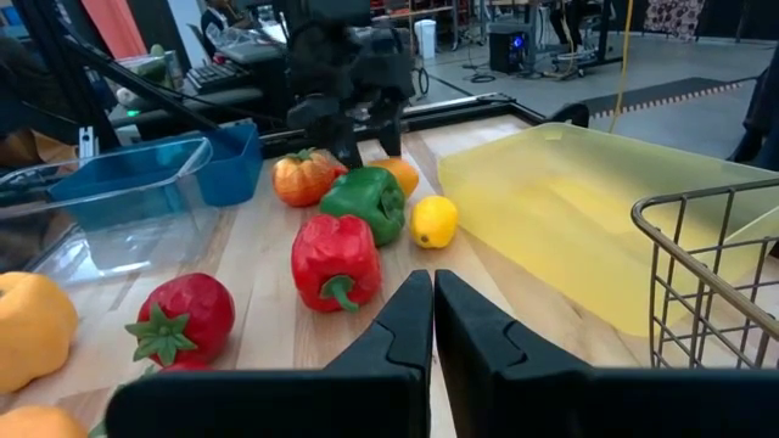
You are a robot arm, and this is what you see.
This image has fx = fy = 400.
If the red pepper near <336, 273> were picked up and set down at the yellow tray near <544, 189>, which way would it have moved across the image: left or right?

Right.

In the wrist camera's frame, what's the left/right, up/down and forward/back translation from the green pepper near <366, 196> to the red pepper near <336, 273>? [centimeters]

Left: 1.8 centimeters; down: 6.4 centimeters; back: 7.7 centimeters.

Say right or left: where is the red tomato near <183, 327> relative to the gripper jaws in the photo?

Left.

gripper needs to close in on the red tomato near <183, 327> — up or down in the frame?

Down.

